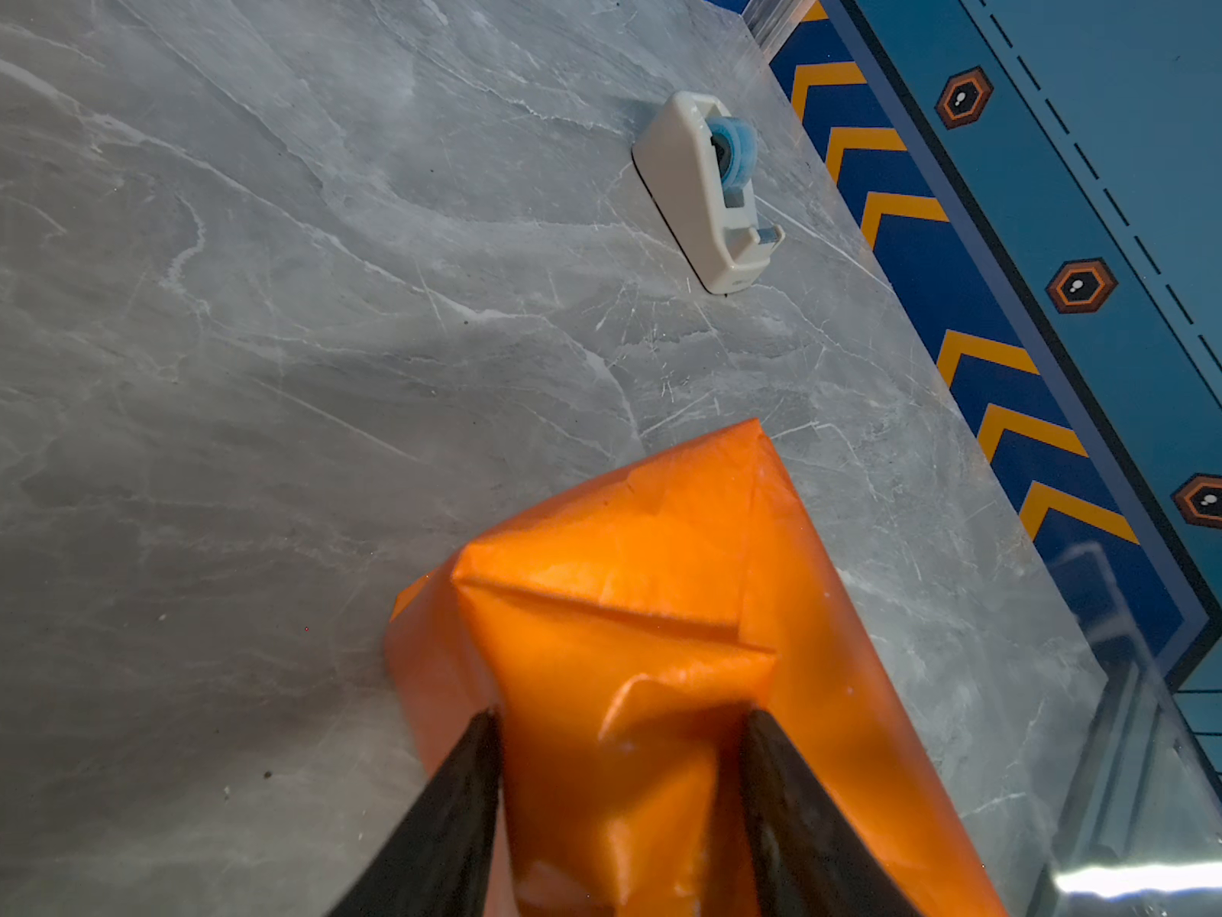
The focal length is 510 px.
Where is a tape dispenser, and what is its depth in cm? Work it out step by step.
Pixel: (707, 189)
Opposite edges: (663, 217), (754, 165)
Size in pixels = sqrt((754 - 663)^2 + (217 - 165)^2) = 105 px
Physical size ≈ 6.6 cm
Distance from the camera = focal length * physical size / size in pixels = 510 * 6.6 / 105 = 32.1 cm
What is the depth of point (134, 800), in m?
0.142
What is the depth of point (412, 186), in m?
0.260
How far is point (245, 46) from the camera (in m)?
0.240
